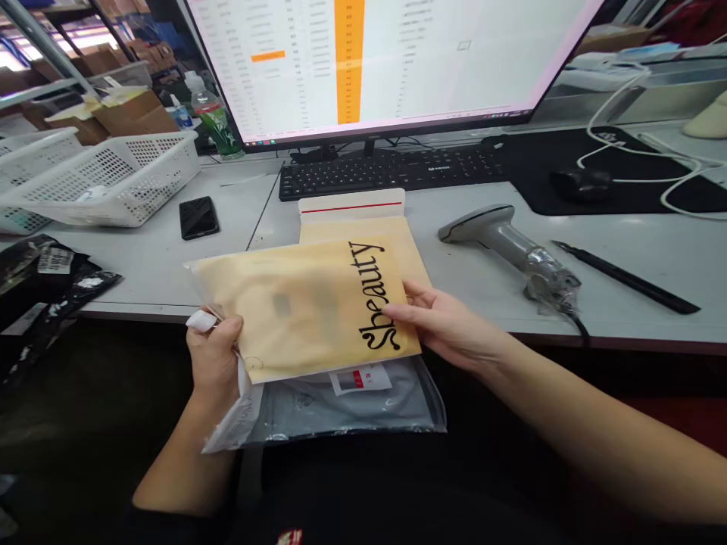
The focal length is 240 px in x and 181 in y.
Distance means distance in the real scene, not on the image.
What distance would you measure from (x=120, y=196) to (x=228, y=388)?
0.510 meters

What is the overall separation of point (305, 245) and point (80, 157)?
30.48 inches

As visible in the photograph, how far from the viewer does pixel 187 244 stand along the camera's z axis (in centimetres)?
40.0

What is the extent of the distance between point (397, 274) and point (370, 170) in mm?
376

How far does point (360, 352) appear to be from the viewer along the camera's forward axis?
0.250m

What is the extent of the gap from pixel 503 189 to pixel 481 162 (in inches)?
3.66

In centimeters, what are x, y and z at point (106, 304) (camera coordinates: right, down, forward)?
(-42.1, 7.1, 30.5)

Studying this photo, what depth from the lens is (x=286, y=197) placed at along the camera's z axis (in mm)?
480

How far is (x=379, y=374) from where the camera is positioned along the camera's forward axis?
0.919ft

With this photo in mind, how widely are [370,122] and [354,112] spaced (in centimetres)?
3.8

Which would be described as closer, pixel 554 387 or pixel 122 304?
pixel 554 387

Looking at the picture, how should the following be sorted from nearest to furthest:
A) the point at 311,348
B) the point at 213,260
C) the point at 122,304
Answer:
1. the point at 213,260
2. the point at 311,348
3. the point at 122,304

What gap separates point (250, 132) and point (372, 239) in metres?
0.430

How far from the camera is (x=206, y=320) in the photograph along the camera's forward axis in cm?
21.0

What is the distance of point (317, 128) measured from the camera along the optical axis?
1.485ft

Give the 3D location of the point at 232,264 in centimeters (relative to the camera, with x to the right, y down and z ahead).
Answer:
(-13.0, -1.0, 21.6)

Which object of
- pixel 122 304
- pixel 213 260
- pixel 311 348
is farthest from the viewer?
pixel 122 304

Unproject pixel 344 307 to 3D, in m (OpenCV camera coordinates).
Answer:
(-0.021, 0.048, 0.248)

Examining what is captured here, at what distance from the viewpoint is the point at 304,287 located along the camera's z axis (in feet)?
0.777

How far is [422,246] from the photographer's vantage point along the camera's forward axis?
16.27 inches

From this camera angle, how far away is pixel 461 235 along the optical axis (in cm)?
38.2

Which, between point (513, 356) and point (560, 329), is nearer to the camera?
point (513, 356)
